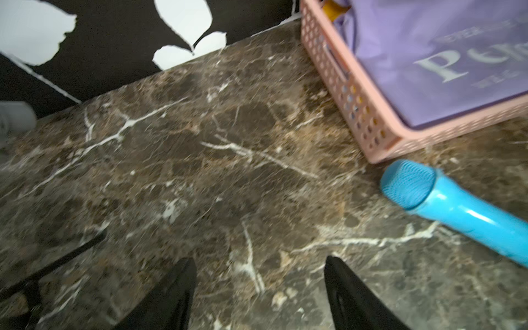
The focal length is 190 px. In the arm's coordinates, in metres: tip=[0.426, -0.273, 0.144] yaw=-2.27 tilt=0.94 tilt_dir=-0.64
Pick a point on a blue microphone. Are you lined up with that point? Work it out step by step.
Blue microphone: pixel (417, 186)
Spot straight below the gripper: (269, 262)
Gap right in the image: about 0.146 m
Gap up in the image: about 0.060 m
Image right, in the arm's axes = (cos(yaw), sin(yaw)) = (cos(-2.27), sin(-2.27)) = (-0.644, -0.765)
Image up, in the arm's axes = (-sin(yaw), cos(yaw)) = (0.765, -0.644)
Move = gap right * image right + gap up * image up = 0.146 * (-0.644, -0.765) + 0.060 * (0.765, -0.644) = (-0.048, -0.150) m
Goal = tip + move = (0.426, -0.273) + (-0.048, -0.150) = (0.378, -0.423) m
Distance to move = sqrt((-0.048)^2 + (-0.150)^2) = 0.157 m
Lined up (within 0.02 m)? 0.157 >= 0.02, so no
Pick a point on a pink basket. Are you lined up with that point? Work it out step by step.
Pink basket: pixel (385, 139)
Spot straight below the gripper: (269, 262)
Gap right in the image: about 0.119 m
Gap up in the image: about 0.098 m
Image right, in the arm's axes = (cos(yaw), sin(yaw)) = (cos(-2.27), sin(-2.27)) = (-0.644, -0.765)
Image up, in the arm's axes = (-sin(yaw), cos(yaw)) = (0.765, -0.644)
Move = gap right * image right + gap up * image up = 0.119 * (-0.644, -0.765) + 0.098 * (0.765, -0.644) = (-0.002, -0.154) m
Goal = tip + move = (0.426, -0.273) + (-0.002, -0.154) = (0.424, -0.427) m
Distance to move = sqrt((-0.002)^2 + (-0.154)^2) = 0.154 m
Lined up (within 0.02 m)? 0.154 >= 0.02, so no
